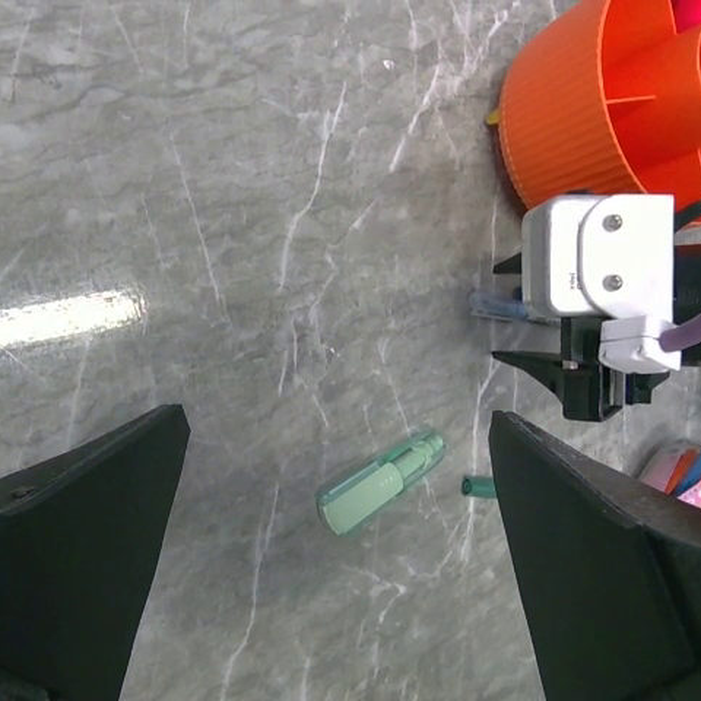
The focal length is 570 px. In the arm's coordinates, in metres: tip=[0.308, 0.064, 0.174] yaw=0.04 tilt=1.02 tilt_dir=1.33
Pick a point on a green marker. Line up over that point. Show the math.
Green marker: pixel (349, 503)
Spot straight below the gripper: (223, 409)
Offset right in the image ~ 0.068 m
Offset up in the image ~ -0.052 m
Image right, in the arm's axes = (cos(yaw), sin(yaw)) = (cos(0.04), sin(0.04)) = (0.999, 0.040)
Image up, in the arm's axes = (-sin(yaw), cos(yaw)) = (-0.040, 0.999)
Move = offset right * image right + offset up * image up = 0.068 * (0.999, 0.040) + (-0.052) * (-0.040, 0.999) = (0.070, -0.049) m
Goal = tip + move = (0.308, 0.064) + (0.070, -0.049) = (0.378, 0.015) m
Distance to move = sqrt(0.070**2 + (-0.049)**2) = 0.085 m
Lined up before the move (within 0.02 m)? 0.085 >= 0.02, so no
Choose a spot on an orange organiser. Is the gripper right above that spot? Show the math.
Orange organiser: pixel (618, 102)
Spot straight below the gripper: (223, 409)
Offset right in the image ~ 0.181 m
Offset up in the image ~ 0.160 m
Image right, in the arm's axes = (cos(yaw), sin(yaw)) = (cos(0.04), sin(0.04)) = (0.999, 0.040)
Image up, in the arm's axes = (-sin(yaw), cos(yaw)) = (-0.040, 0.999)
Move = offset right * image right + offset up * image up = 0.181 * (0.999, 0.040) + 0.160 * (-0.040, 0.999) = (0.174, 0.167) m
Goal = tip + move = (0.308, 0.064) + (0.174, 0.167) = (0.482, 0.231) m
Distance to move = sqrt(0.174**2 + 0.167**2) = 0.241 m
Lined up (within 0.02 m)? 0.241 >= 0.02, so no
